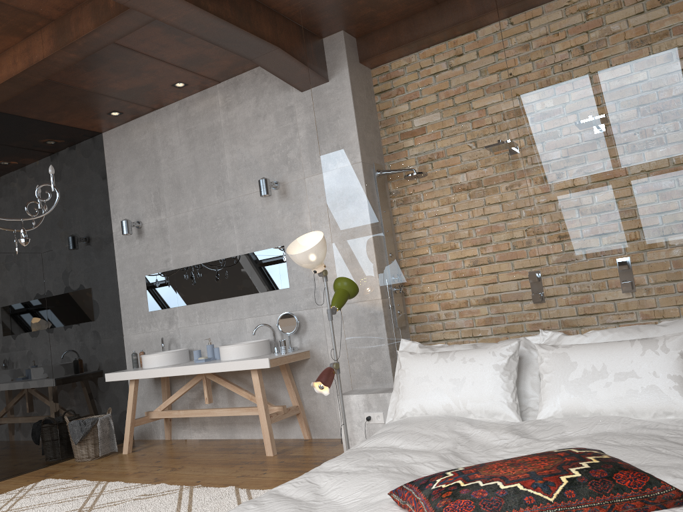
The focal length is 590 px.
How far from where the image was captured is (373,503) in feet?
6.55

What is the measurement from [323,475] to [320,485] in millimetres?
94

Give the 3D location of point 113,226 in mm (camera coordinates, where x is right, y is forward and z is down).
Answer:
(-2491, 6467, -325)

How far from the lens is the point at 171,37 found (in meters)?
4.66

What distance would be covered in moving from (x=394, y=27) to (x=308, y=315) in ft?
7.98

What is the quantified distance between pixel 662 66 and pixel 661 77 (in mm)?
57

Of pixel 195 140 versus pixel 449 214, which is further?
pixel 195 140

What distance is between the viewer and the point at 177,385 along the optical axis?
594 centimetres

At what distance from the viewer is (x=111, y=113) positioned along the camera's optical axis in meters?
6.07

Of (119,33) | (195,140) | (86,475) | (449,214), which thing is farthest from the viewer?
(195,140)

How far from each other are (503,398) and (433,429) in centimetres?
40

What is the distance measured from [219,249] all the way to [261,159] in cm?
96

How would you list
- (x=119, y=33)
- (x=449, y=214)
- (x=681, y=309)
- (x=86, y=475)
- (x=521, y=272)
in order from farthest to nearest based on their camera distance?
(x=86, y=475), (x=119, y=33), (x=449, y=214), (x=521, y=272), (x=681, y=309)

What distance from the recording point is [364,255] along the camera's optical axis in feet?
13.4

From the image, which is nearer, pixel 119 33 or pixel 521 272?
pixel 521 272

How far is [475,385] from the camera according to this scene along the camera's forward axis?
3.04 m

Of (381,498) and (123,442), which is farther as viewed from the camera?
(123,442)

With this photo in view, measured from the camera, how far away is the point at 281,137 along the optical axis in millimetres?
5273

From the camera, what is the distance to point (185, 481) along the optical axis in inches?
167

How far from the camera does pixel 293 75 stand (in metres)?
4.86

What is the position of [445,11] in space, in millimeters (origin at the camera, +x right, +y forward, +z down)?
(670, 3794, -1568)

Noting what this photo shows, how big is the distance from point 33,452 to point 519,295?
4537 millimetres

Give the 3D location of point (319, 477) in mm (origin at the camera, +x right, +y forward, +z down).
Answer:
(-88, 2413, 902)
